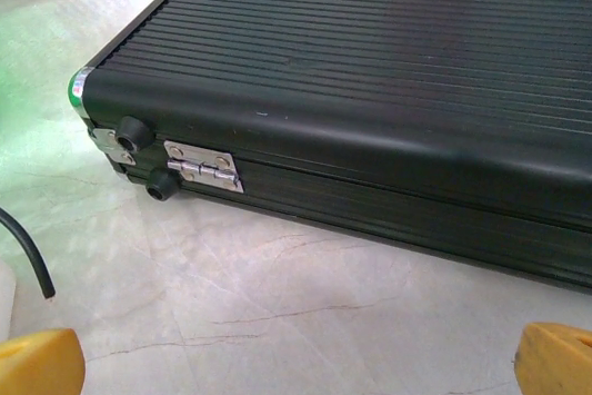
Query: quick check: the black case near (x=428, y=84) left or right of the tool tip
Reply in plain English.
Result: Aligning the TCP with the black case near (x=428, y=84) requires a shift to the right.
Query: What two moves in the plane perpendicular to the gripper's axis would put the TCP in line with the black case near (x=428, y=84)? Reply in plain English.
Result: The alignment correction needed for the black case near (x=428, y=84) in gripper coordinates is 0.044 m right and 0.038 m up.
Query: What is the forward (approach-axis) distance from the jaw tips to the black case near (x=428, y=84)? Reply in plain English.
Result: The forward distance from the fingertips along the tool axis to the black case near (x=428, y=84) is 0.080 m.
